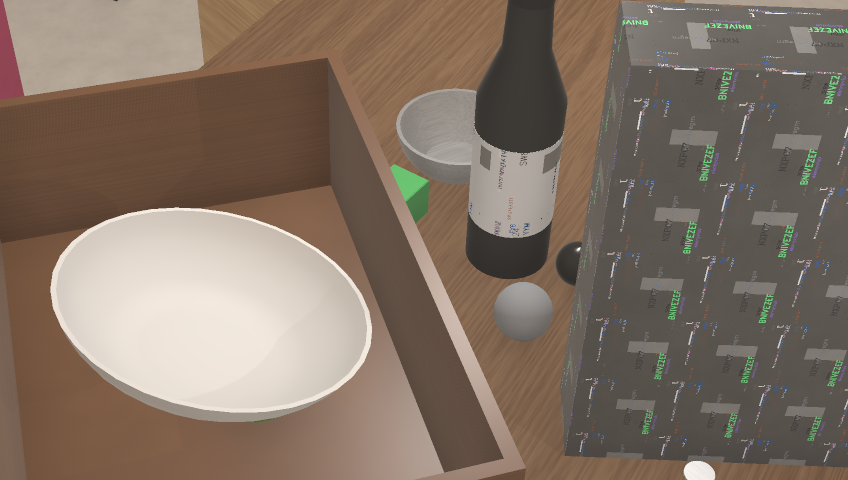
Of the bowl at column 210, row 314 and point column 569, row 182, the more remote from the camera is point column 569, row 182.
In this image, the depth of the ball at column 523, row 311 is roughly 847 millimeters.
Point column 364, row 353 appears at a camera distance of 729 millimeters.
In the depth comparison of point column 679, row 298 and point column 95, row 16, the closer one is point column 679, row 298.
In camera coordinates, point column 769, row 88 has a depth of 610 millimeters.
